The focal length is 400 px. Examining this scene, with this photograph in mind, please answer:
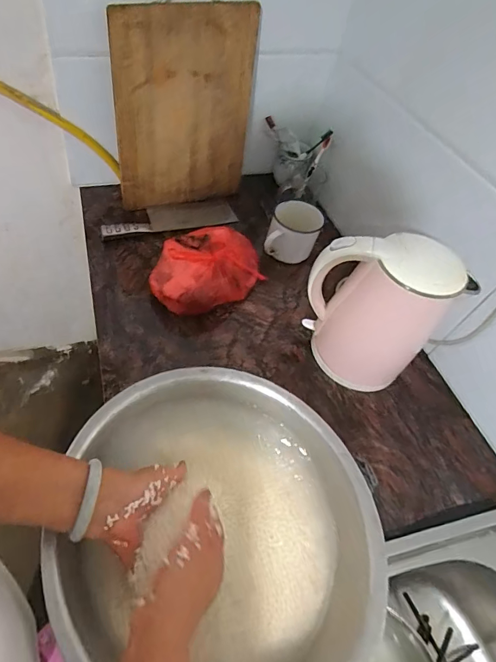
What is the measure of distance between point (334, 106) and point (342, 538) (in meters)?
0.861

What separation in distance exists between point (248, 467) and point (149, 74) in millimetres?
677

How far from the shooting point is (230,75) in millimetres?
731

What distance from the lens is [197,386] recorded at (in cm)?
57.6

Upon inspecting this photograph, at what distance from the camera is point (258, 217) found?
1.004m

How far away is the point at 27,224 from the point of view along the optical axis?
92.5 centimetres

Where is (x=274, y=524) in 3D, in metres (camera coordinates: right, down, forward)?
(0.023, 0.228, 0.537)

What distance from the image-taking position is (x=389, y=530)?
2.044 feet

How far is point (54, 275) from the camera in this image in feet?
3.543

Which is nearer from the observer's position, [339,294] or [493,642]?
[339,294]

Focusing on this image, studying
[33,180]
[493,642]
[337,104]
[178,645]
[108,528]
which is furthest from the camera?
[337,104]

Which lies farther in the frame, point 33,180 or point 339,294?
point 33,180

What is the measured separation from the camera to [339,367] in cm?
68.5

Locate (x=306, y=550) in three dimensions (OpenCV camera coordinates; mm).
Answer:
(60, 252, 532)

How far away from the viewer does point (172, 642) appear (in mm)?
340

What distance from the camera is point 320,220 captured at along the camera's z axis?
2.626 ft

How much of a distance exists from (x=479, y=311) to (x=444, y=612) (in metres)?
0.469

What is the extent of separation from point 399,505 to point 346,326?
0.260m

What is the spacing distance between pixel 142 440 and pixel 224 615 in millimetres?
205

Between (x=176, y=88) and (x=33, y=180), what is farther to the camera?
(x=33, y=180)

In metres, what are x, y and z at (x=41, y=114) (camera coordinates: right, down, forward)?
(-0.425, -0.446, 0.719)

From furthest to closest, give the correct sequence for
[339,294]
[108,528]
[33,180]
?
1. [33,180]
2. [339,294]
3. [108,528]

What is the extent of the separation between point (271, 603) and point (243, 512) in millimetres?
90
